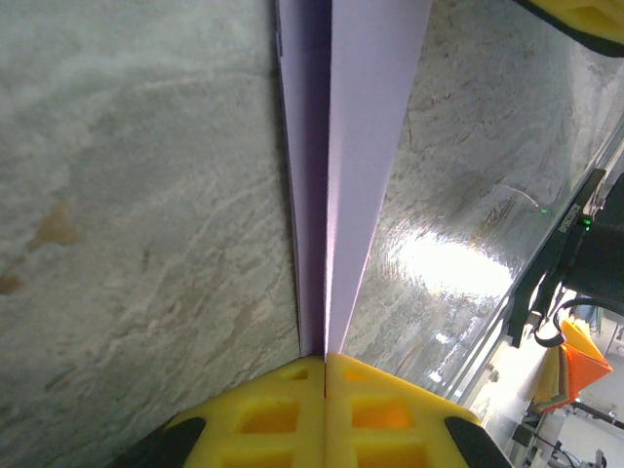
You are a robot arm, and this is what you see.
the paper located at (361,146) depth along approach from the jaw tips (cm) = 1
